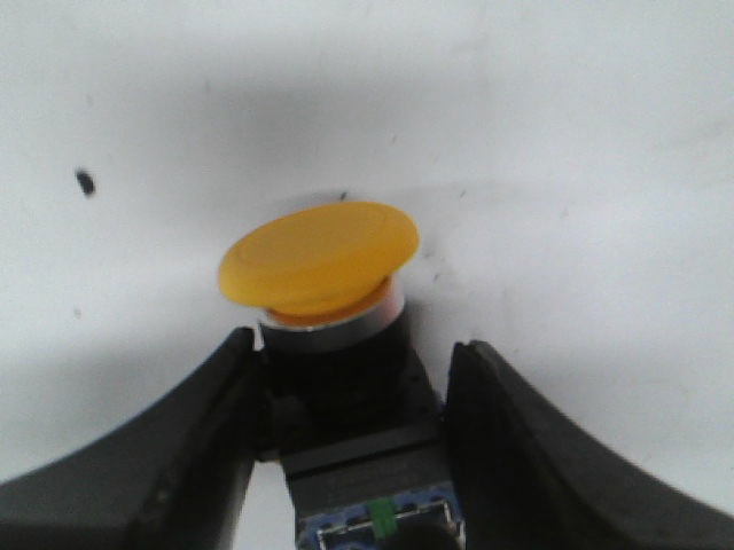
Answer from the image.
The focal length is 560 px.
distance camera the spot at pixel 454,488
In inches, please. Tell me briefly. Relative to the camera, the spot at pixel 454,488 sits at a depth of 4.4 inches.
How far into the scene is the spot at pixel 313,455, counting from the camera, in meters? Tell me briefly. The camera is separated from the spot at pixel 313,455 by 0.107 meters.
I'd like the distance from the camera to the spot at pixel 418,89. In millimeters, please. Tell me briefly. The spot at pixel 418,89 sits 140 millimeters from the camera.
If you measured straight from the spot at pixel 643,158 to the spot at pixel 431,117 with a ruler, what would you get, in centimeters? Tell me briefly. Between the spot at pixel 643,158 and the spot at pixel 431,117, the distance is 6.1 centimeters.
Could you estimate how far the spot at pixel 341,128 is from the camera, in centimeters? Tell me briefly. The camera is separated from the spot at pixel 341,128 by 13.9 centimeters.
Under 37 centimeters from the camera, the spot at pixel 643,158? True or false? true
